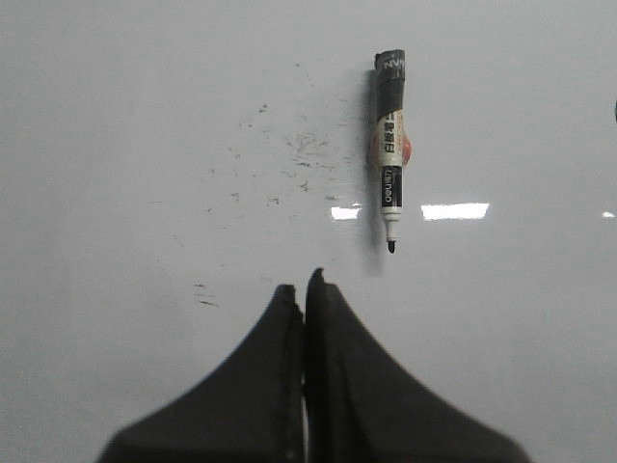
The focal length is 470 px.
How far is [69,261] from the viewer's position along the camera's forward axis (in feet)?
1.100

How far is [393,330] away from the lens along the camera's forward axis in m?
0.337

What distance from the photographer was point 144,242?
33.7cm

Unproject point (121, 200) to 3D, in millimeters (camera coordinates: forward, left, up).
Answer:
(339, 134, 7)

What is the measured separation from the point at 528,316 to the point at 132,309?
281 millimetres

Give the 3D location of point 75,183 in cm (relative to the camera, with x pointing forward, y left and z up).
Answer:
(33.9, 16.7, 1.9)

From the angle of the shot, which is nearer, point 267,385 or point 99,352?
point 267,385

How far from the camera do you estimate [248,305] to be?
33.6 centimetres

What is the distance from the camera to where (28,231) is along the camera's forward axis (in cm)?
33.6

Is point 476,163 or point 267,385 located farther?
point 476,163

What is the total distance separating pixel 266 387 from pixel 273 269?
0.872 feet

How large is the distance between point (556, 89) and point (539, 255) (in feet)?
0.405

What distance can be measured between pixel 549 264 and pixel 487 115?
11.7 cm

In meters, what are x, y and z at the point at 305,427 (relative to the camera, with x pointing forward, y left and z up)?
(0.084, 0.001, -0.039)

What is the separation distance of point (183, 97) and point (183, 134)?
0.089 ft

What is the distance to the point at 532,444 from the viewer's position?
1.093 ft

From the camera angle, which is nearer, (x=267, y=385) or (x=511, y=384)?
(x=267, y=385)

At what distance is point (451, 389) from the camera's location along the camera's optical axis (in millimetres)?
335

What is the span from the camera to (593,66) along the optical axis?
1.164 feet

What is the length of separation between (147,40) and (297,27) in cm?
11.1

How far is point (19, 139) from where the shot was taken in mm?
341
